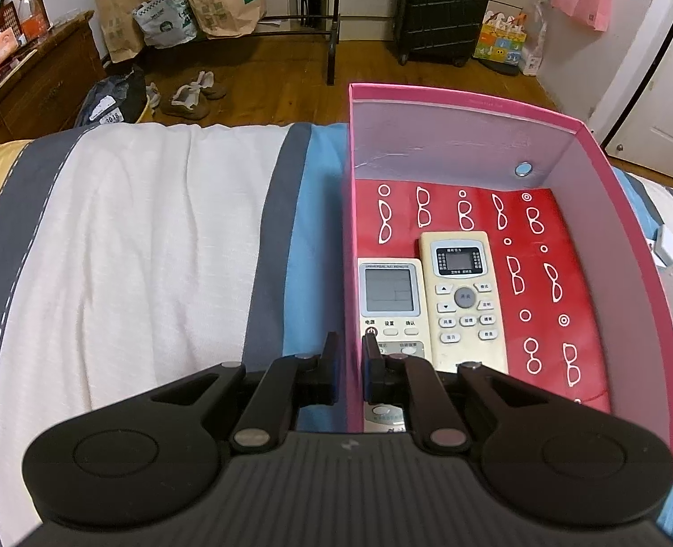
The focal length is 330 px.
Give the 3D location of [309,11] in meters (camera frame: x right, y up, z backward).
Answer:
(-0.144, 1.277, -1.271)

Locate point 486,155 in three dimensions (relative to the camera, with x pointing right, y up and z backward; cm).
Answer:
(12.8, 10.2, -25.7)

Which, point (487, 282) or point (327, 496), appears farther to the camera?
point (487, 282)

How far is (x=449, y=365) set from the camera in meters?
0.204

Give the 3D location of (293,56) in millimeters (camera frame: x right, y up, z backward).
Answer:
(-185, 903, -1187)

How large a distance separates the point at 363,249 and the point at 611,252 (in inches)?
8.09

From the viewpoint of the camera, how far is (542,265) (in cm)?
24.4

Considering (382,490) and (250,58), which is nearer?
(382,490)

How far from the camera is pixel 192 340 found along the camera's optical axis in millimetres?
232

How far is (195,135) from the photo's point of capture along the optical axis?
34.5 cm

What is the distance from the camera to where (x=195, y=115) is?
0.955 metres

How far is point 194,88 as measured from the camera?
0.954 m

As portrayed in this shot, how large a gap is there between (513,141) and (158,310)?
0.325 metres

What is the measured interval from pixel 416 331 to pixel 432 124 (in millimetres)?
156

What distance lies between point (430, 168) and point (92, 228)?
332 millimetres

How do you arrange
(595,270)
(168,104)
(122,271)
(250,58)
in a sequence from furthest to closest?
(250,58) → (168,104) → (122,271) → (595,270)

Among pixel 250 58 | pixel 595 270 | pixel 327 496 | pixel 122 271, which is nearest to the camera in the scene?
pixel 327 496

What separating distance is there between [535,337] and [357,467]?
221 millimetres

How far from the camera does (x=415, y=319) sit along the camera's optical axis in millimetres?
221

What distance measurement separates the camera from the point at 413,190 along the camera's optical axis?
27.2 centimetres

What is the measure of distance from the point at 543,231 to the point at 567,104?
4.656ft

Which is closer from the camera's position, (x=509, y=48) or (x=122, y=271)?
(x=122, y=271)

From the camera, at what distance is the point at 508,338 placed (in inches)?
8.73
